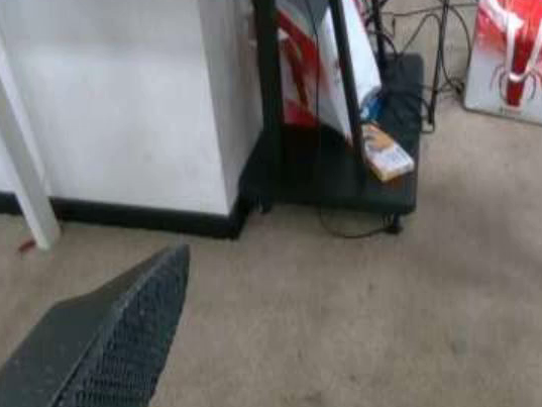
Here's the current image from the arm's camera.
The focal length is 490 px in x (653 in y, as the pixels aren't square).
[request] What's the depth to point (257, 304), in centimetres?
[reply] about 102.6cm
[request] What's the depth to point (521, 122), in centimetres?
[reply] about 141.7cm
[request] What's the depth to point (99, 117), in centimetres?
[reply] about 113.1cm
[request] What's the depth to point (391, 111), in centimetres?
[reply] about 134.0cm
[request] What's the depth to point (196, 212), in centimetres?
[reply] about 117.8cm
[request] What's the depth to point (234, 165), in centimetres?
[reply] about 117.3cm
